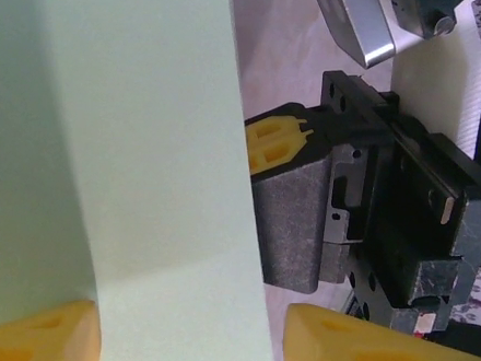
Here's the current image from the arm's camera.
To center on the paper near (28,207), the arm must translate left.
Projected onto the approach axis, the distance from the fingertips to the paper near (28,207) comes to 6 mm.
